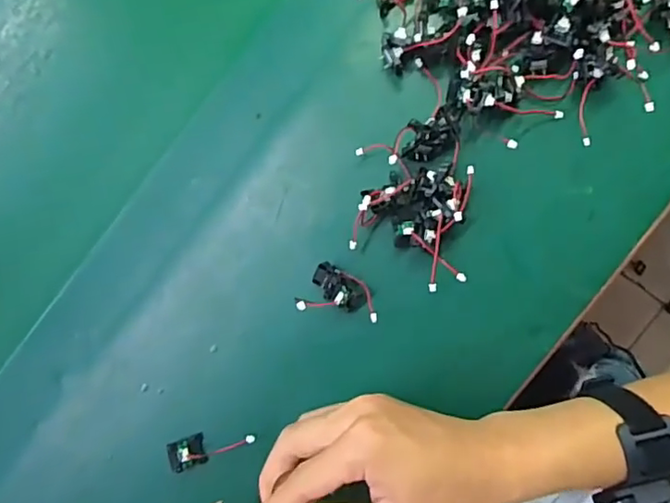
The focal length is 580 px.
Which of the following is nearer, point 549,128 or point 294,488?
point 294,488

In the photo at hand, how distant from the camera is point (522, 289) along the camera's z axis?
0.389m

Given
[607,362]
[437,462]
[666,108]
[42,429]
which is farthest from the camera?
[607,362]

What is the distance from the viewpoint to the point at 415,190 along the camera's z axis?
38.6cm

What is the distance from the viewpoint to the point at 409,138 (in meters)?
0.387

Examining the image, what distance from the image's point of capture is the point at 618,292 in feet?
3.427

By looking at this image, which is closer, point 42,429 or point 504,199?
point 504,199

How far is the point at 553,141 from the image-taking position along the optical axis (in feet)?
1.276

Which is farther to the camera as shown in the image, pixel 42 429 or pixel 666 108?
pixel 42 429

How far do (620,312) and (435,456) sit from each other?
89.1 centimetres

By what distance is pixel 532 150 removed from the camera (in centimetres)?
39.1

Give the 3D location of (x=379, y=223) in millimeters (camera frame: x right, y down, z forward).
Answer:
(31, -20, 403)

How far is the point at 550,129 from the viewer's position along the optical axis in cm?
38.9

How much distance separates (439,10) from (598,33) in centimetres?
10.5

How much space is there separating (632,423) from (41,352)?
16.30 inches

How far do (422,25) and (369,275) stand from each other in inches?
6.79

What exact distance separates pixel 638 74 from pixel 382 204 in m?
0.191

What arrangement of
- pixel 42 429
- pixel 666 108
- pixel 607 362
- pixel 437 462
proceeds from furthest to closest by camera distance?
pixel 607 362
pixel 42 429
pixel 666 108
pixel 437 462

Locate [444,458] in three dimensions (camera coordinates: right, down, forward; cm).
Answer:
(5.6, 10.5, 29.3)

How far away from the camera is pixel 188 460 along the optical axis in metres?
0.410

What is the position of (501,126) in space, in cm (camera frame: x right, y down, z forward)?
(11.4, -8.6, 39.3)

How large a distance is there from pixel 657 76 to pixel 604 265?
13.1 cm

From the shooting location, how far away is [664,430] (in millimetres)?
313
